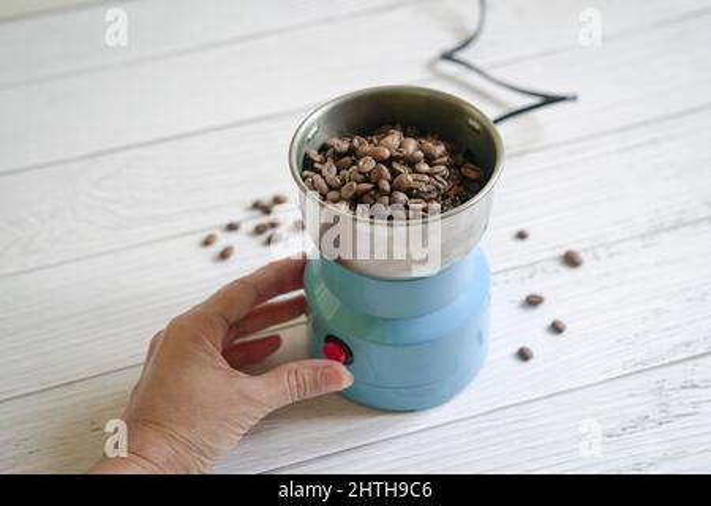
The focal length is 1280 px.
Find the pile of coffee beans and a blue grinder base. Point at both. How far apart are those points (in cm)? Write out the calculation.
Pile of coffee beans: pixel (392, 171), depth ≈ 62.7 cm
Blue grinder base: pixel (402, 331), depth ≈ 64.8 cm
Gap in the image plane ≈ 8.0 cm
Depth gap = 64.8 − 62.7 = 2.1 cm
Total distance = √(gap in the image plane² + depth gap²) = √(8.0² + 2.1²) = 8.3 cm
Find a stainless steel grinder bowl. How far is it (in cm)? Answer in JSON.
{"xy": [403, 114], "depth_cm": 66.2}
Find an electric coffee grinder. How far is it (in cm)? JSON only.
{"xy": [400, 291], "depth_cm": 63.3}
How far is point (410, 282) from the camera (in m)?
0.631
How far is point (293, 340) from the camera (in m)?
0.735
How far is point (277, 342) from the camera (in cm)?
71.9
